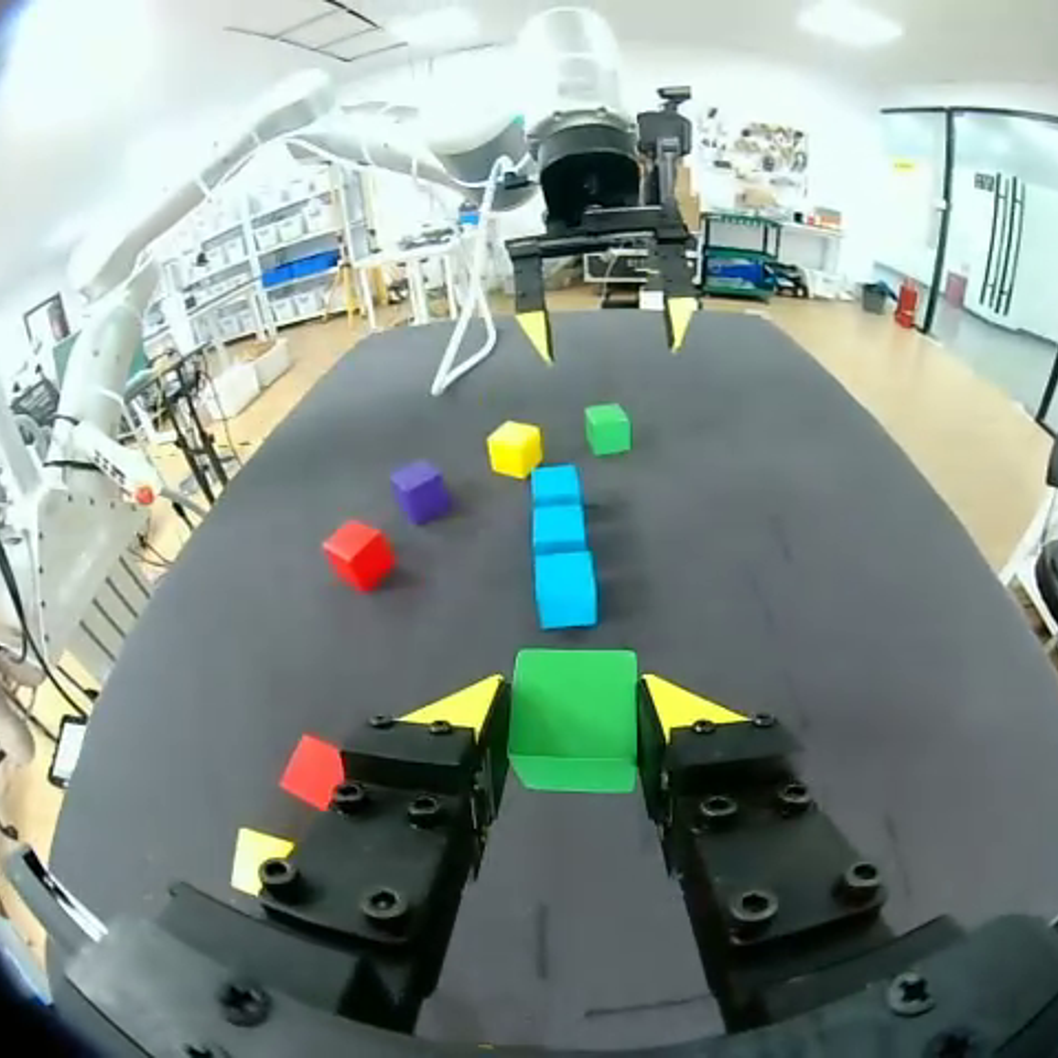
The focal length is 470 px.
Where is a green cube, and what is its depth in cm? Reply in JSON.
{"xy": [571, 739], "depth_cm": 9.3}
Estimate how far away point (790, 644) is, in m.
0.234
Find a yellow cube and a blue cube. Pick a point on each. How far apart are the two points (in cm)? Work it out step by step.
Yellow cube: at (514, 446), depth: about 34.3 cm
Blue cube: at (567, 596), depth: about 23.5 cm
Offset across the image: about 10.2 cm
Depth offset = 34.3 - 23.5 = 10.8 cm
Straight-line distance = sqrt(offset across the image^2 + depth offset^2) = sqrt(10.2^2 + 10.8^2) = 14.9 cm
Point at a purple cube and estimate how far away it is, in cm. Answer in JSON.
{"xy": [422, 490], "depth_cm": 31.0}
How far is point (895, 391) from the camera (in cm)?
222.5
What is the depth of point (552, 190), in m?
0.262
